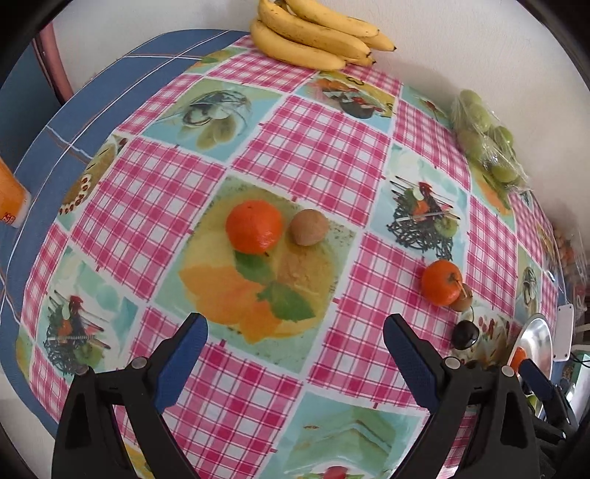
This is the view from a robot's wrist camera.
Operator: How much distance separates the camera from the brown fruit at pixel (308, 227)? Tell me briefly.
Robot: About 0.149 metres from the camera.
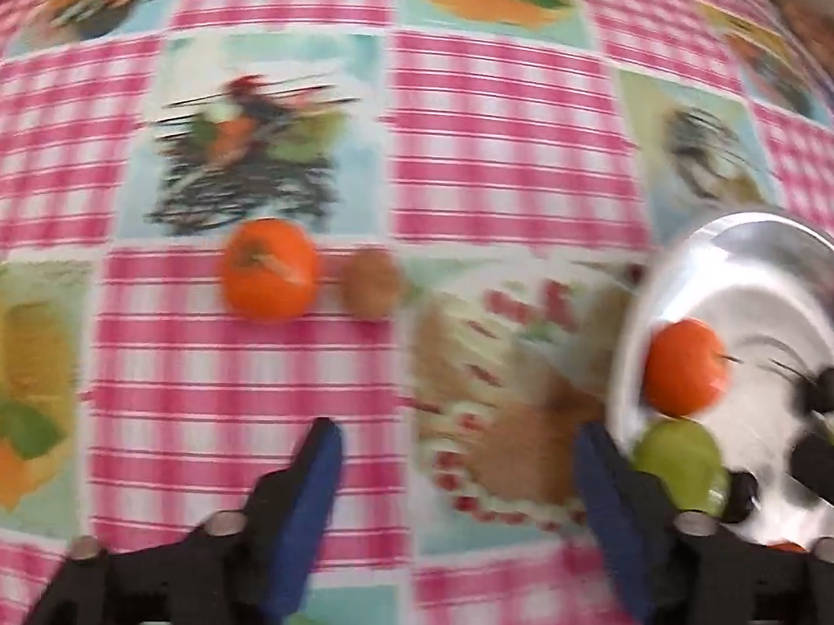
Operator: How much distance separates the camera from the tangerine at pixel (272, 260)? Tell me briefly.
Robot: About 0.151 metres from the camera.
